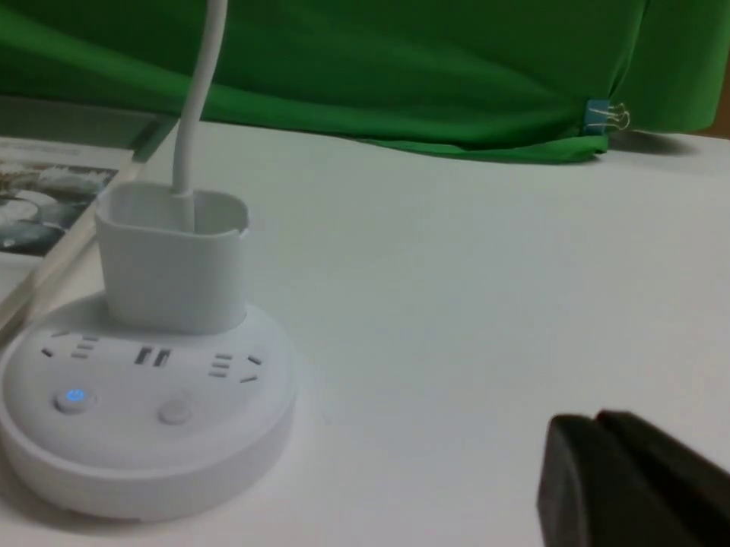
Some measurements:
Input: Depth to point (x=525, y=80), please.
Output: 0.611 m
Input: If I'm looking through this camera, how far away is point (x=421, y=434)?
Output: 0.328 m
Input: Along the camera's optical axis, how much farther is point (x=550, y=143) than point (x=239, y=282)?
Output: 0.298 m
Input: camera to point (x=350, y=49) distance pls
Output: 0.600 m
